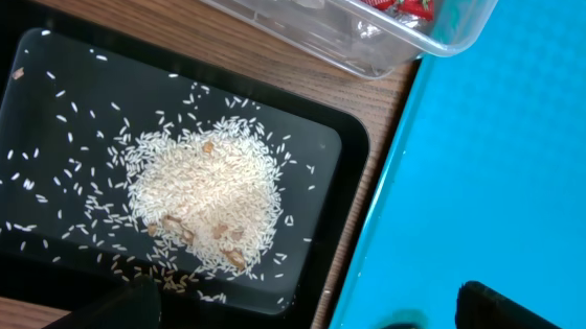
<question>Could you check if the spot at 433,210 is closer to the camera than 60 centimeters? Answer yes or no.</question>
<answer>yes</answer>
<question>need distance the spot at 388,217 to the spot at 361,109
In cm, please.</question>
<answer>They're about 9.6 centimeters apart.</answer>
<question>How far is the spot at 361,109 from where the picture was taken? In cm, please.</question>
<answer>28.1 centimeters.</answer>
<question>Check whether the distance from the camera to the spot at 184,2 is below 20 centimeters. Answer yes or no.</question>
<answer>no</answer>
<question>Find the distance between the spot at 361,201 and the camera. In cm, please.</question>
<answer>Estimated at 28.5 centimeters.</answer>
<question>Tell me if the spot at 264,303 is nearer to the camera than 40 centimeters. Answer yes or no.</question>
<answer>yes</answer>
